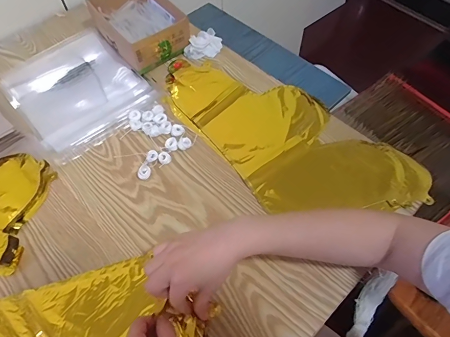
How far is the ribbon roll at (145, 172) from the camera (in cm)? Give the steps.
Opposite edges: (144, 164), (144, 180)
True size ≈ 2.4 cm
Size in the image = 180 − 164 = 16 px
Focal length ≈ 340 px
Distance = focal length × true size ÷ size in the image = 340 × 2.4 ÷ 16 = 51.0 cm
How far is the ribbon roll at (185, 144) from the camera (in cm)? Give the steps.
Opposite edges: (177, 143), (192, 143)
True size ≈ 2.4 cm
Size in the image = 192 − 177 = 15 px
Distance = focal length × true size ÷ size in the image = 340 × 2.4 ÷ 15 = 54.4 cm
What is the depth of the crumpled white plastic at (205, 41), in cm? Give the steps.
Opposite edges: (185, 47), (222, 47)
True size ≈ 7.2 cm
Size in the image = 222 − 185 = 37 px
Distance = focal length × true size ÷ size in the image = 340 × 7.2 ÷ 37 = 66.2 cm
